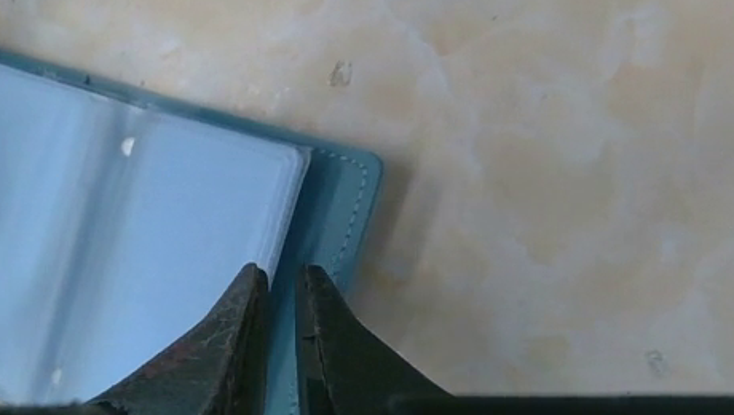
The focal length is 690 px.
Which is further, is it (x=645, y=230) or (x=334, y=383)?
(x=645, y=230)

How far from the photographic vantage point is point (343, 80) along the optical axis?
0.186m

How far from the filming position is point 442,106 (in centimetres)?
18.0

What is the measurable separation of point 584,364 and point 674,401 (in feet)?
0.458

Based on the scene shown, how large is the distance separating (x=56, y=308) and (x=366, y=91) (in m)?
0.110

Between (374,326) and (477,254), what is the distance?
3.2 centimetres

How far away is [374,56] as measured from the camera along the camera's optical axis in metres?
0.185

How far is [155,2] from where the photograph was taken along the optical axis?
0.662 ft

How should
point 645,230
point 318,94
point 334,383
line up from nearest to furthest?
point 334,383 → point 645,230 → point 318,94

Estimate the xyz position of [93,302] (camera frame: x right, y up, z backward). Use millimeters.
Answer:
(-79, -27, -193)

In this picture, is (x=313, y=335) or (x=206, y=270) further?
(x=206, y=270)

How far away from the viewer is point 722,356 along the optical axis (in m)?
0.162

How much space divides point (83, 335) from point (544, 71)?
0.145m

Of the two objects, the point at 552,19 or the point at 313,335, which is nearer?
the point at 313,335

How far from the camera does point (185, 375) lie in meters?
0.085

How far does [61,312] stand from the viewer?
0.195m

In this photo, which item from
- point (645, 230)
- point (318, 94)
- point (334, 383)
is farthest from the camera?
point (318, 94)

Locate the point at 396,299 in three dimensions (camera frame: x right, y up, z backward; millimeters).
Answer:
(7, -23, -180)

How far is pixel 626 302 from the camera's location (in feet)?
0.549

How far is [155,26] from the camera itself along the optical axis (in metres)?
0.201

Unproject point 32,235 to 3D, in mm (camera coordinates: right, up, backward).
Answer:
(-100, -8, -198)

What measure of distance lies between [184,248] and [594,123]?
111mm

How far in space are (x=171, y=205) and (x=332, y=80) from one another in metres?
0.057
